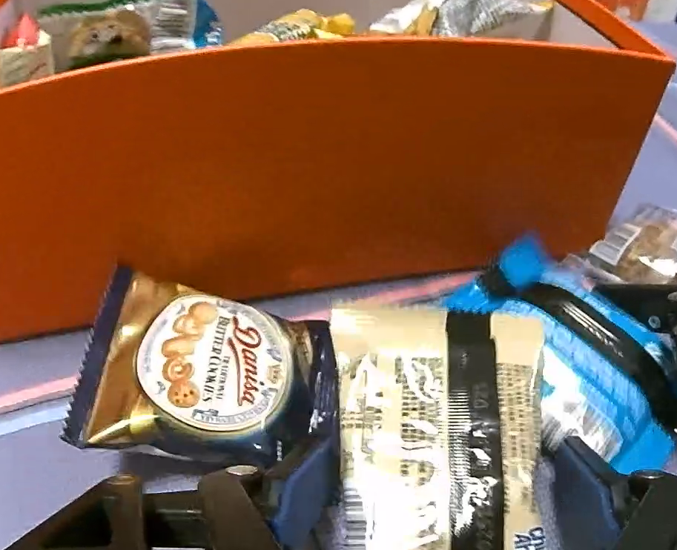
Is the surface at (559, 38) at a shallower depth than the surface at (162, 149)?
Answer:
nope
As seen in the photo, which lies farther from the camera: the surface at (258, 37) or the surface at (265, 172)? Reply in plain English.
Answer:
Of the surface at (258, 37) and the surface at (265, 172), the camera is farther from the surface at (258, 37).
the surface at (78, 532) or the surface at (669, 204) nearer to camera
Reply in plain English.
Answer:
Of the surface at (78, 532) and the surface at (669, 204), the camera is closer to the surface at (78, 532).
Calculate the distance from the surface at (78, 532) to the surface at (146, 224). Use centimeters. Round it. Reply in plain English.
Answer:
A string stretched from the surface at (78, 532) to the surface at (146, 224) would measure 11cm.
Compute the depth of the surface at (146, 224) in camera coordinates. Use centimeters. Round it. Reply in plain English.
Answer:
The picture puts the surface at (146, 224) at a depth of 17cm.
